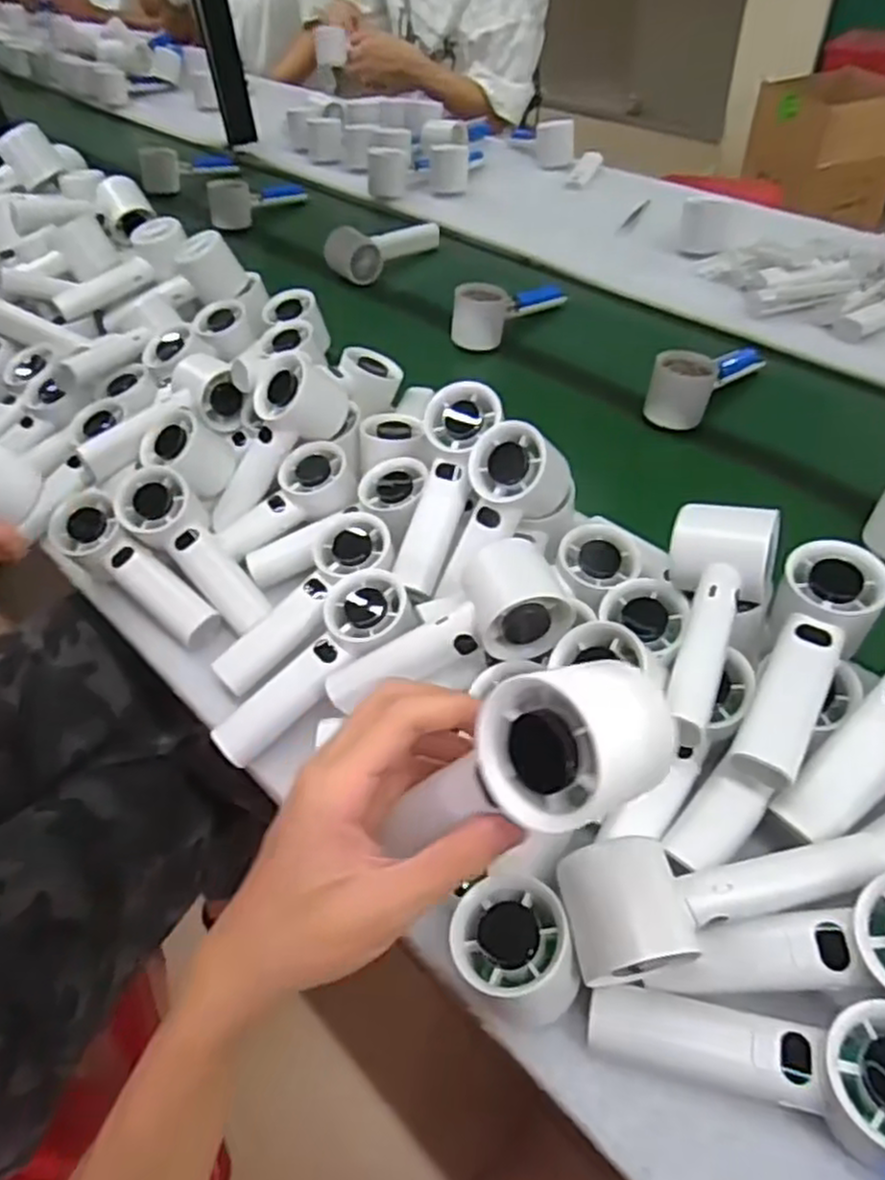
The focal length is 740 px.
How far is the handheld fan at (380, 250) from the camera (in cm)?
94.9
